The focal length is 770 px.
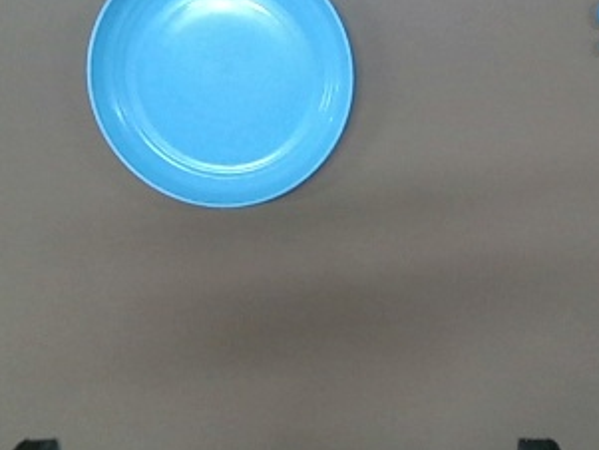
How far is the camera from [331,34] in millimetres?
564

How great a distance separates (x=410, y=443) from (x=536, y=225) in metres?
0.21

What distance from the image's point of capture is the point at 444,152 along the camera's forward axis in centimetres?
60.0

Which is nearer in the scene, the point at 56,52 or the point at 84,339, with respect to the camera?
the point at 56,52

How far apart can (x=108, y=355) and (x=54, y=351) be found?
0.04m

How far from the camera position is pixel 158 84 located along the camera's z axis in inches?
23.21

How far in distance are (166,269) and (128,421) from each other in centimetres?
14.0

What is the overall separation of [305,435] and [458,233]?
217 mm

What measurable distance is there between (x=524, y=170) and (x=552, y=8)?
4.98 inches

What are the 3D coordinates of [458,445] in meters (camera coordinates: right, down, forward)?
(0.137, 0.187, 0.667)

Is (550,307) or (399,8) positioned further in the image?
(550,307)

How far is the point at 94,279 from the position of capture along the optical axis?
0.64 metres

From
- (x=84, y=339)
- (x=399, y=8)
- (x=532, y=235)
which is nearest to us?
(x=399, y=8)

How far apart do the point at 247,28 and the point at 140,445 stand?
0.36m

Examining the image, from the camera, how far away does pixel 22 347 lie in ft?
2.17

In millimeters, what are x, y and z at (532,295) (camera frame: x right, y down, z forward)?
(191, 57, 629)

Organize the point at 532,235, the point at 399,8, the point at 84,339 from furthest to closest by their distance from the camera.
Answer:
the point at 84,339 > the point at 532,235 > the point at 399,8

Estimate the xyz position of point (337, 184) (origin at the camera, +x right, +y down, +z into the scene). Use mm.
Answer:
(31, -33, 611)

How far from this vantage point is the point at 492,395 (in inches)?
25.74

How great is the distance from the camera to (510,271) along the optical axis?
0.62 meters

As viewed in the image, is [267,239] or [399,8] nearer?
[399,8]

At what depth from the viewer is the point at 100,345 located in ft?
2.16

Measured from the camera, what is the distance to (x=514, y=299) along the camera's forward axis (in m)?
0.63
